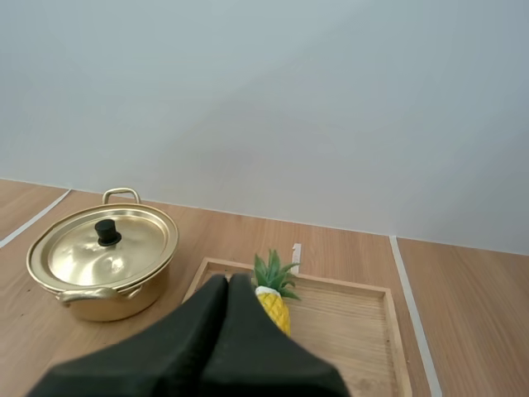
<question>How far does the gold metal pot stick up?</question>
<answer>10.0 centimetres.</answer>
